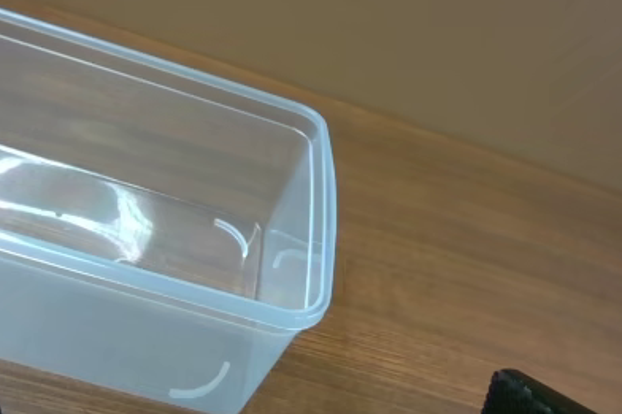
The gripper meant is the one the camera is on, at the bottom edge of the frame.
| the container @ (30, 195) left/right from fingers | Left by 14.4 cm. |
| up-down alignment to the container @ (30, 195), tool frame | Down by 7.1 cm. |
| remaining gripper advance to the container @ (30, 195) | 24.6 cm. |
